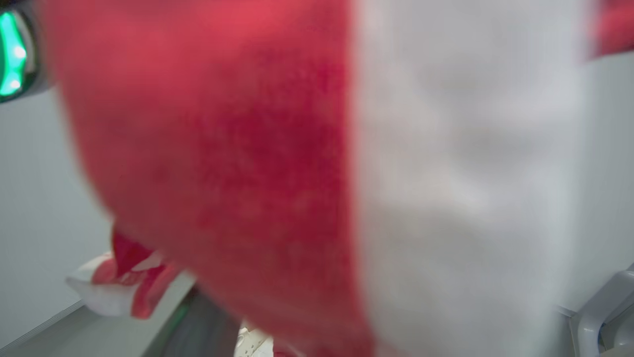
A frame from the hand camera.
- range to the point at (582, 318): 49 centimeters
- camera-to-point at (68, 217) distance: 43 centimeters
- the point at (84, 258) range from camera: 47 centimeters
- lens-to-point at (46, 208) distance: 39 centimeters
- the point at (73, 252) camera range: 45 centimeters
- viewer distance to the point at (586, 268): 47 centimeters
